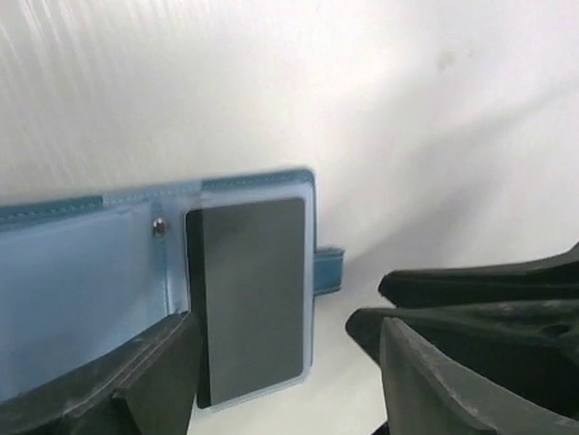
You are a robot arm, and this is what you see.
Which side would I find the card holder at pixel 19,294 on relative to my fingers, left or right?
left
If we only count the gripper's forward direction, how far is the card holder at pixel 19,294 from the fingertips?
roughly 0.8 centimetres
